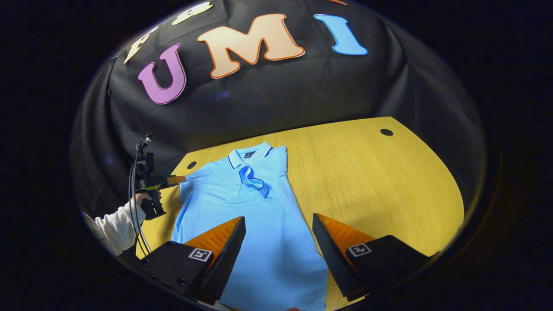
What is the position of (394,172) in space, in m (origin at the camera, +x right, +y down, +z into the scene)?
(0.326, 0.042, 0.280)

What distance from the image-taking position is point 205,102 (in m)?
0.468

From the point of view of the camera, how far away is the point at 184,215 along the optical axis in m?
0.321

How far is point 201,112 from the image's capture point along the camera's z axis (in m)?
0.500

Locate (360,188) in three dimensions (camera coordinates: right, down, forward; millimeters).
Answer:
(202, 80, 284)

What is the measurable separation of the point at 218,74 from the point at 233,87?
9.3 centimetres

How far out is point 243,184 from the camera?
0.385 m

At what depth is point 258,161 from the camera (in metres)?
0.453

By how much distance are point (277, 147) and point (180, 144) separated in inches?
20.93

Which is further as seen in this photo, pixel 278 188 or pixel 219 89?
pixel 219 89

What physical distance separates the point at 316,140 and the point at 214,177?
15.38 inches

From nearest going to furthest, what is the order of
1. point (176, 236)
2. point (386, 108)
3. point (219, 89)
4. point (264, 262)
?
point (264, 262) → point (176, 236) → point (219, 89) → point (386, 108)

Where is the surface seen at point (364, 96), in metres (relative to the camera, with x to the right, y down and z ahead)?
(0.392, -0.320, 0.463)

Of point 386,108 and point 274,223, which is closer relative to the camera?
point 274,223

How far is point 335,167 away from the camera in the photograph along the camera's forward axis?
35.8 cm

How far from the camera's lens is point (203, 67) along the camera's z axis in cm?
35.7

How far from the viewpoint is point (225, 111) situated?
0.508m

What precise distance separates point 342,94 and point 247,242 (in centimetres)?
65.0

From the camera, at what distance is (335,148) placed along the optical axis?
1.372 feet

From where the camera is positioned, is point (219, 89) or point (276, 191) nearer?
point (276, 191)

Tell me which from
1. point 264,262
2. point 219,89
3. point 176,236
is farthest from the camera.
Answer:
point 219,89

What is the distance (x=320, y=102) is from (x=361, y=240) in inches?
21.60

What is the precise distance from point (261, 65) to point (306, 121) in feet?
1.059
